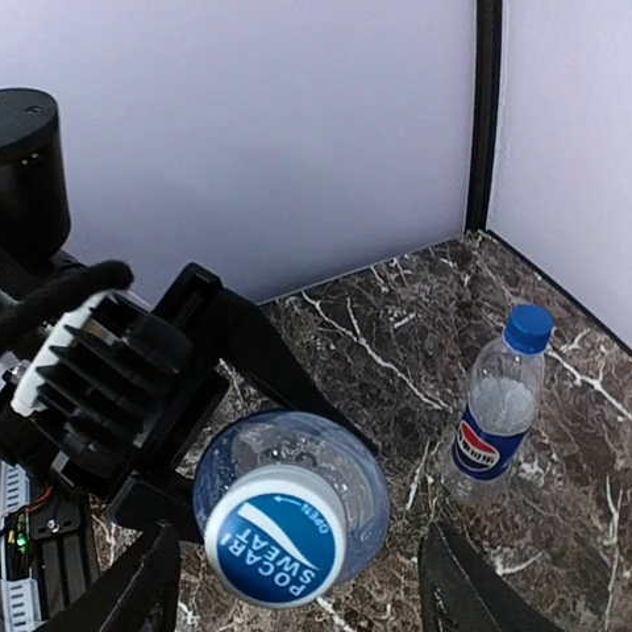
Prompt: Going sideways from the right border of the picture to the dark blue cap at (529, 325), would the path cross the Pocari Sweat bottle at (292, 510)'s horizontal position?
(1) no
(2) yes
Response: (1)

Prompt: If the image is rotated 180 degrees, which side of the dark blue cap at (529, 325) does the Pocari Sweat bottle at (292, 510) end up on: left or right?
(1) left
(2) right
Response: (2)

Prompt: Does the Pocari Sweat bottle at (292, 510) miss out on being the less distant of it and the dark blue cap at (529, 325) from the lens?
(1) yes
(2) no
Response: (2)

